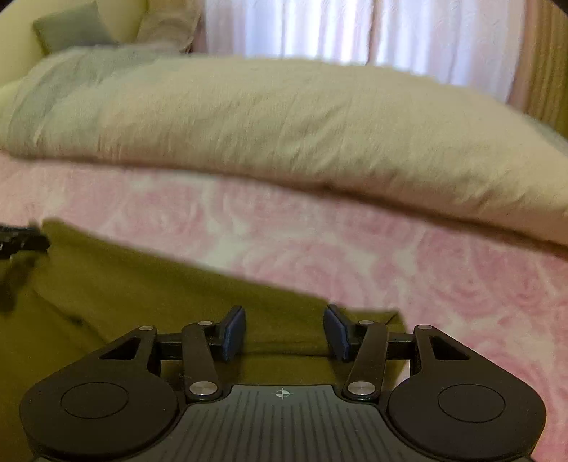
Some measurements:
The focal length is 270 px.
Input: does the spot at pixel (300, 82) sit closer to the lens than the garment at (156, 292) does
A: No
B: Yes
Output: A
Input: does the spot at pixel (432, 287) sit closer to the lens than the spot at pixel (207, 148) does
A: No
B: Yes
Output: B
Input: What is the direct line distance between the spot at pixel (207, 148) and the garment at (156, 292)?
A: 20.9 cm
B: 45.2 cm
Output: A
Input: Tell me how far into the scene the spot at pixel (397, 192) sits, measured from the camera.
A: 13.0 cm
B: 28.1 cm
Output: B
Input: depth from camera for the spot at pixel (461, 157)
A: 12.5 cm
B: 25.3 cm
C: 6.2 cm
Output: B
Input: Can you tell if the spot at pixel (353, 188) is more than 40 cm away from the camera?
A: No
B: Yes
Output: A
